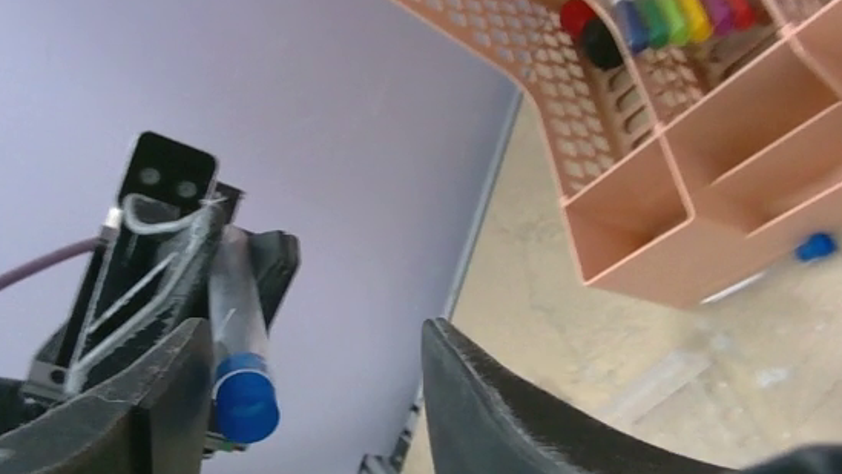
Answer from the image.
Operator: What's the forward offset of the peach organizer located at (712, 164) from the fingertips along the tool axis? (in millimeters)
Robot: 213 millimeters.
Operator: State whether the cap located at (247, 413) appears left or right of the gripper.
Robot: Left.
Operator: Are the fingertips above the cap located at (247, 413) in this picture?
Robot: Yes.
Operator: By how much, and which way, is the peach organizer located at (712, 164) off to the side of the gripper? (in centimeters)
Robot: Right by 23.4 centimeters.
